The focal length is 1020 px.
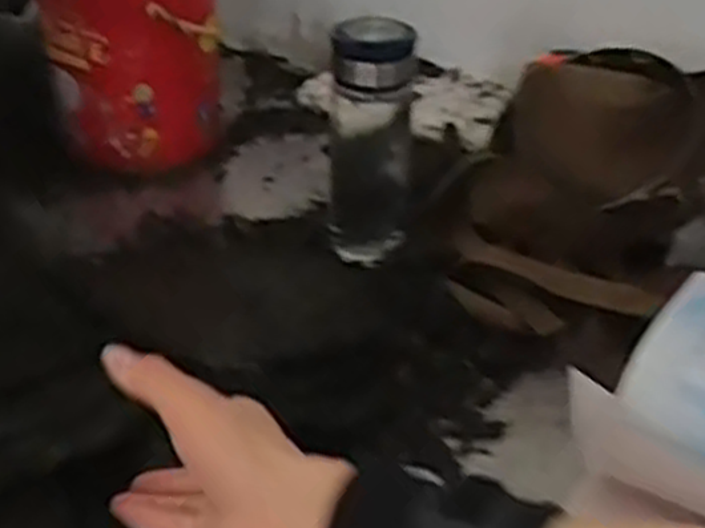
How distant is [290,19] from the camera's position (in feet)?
3.738

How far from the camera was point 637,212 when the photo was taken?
798 millimetres

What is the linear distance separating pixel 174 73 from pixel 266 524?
579mm

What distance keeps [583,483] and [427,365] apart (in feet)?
0.476

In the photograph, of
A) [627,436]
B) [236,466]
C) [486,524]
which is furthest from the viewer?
[627,436]

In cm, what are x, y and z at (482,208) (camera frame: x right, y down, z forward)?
(10.6, -4.6, 83.3)

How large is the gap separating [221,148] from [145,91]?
0.107 metres

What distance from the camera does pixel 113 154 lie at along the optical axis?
94.5 cm

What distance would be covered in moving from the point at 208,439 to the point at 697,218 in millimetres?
541

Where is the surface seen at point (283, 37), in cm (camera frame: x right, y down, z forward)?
(-7.8, -25.9, 115.8)

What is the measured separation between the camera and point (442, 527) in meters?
0.375

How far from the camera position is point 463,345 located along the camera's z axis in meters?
0.740

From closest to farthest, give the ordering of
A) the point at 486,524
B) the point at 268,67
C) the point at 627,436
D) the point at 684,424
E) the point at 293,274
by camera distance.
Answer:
the point at 486,524 → the point at 627,436 → the point at 684,424 → the point at 293,274 → the point at 268,67

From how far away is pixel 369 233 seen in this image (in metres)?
0.855

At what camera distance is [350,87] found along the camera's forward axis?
0.754 meters

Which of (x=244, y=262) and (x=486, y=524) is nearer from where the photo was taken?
(x=486, y=524)

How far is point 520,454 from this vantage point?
66.5 centimetres

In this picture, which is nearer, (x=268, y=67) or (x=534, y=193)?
(x=534, y=193)

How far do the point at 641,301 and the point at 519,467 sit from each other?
183mm

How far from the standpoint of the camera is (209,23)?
928mm

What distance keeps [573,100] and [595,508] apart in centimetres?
35.0

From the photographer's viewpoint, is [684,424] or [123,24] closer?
[684,424]

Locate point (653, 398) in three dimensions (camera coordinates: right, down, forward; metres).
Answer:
(0.184, 0.082, 0.623)
